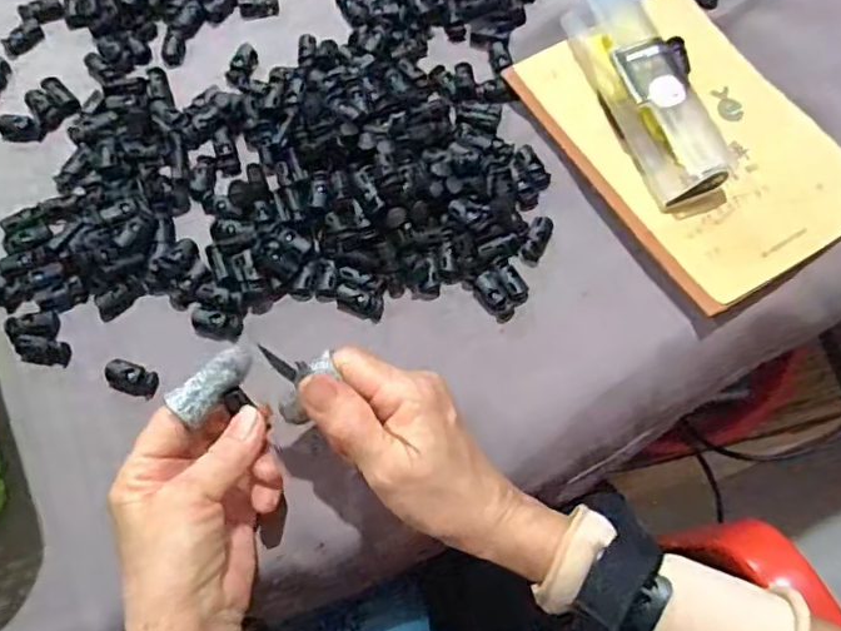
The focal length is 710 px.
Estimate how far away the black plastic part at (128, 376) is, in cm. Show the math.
Edge pixels: (104, 370), (159, 387)
True size ≈ 3.2 cm
Size in the image = √((159 - 104)² + (387 - 370)²) = 58 px
Distance = focal length × true size / size in the image = 710 × 3.2 / 58 = 39.2 cm
